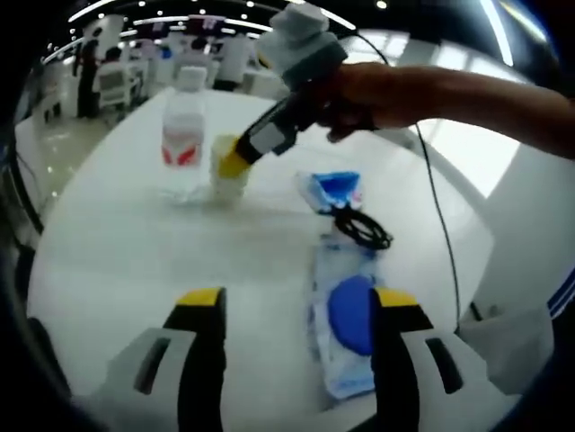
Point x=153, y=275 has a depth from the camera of 6 inches.
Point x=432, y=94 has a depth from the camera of 4 inches.
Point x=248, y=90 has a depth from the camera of 99 inches.
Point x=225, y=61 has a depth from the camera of 70 inches.
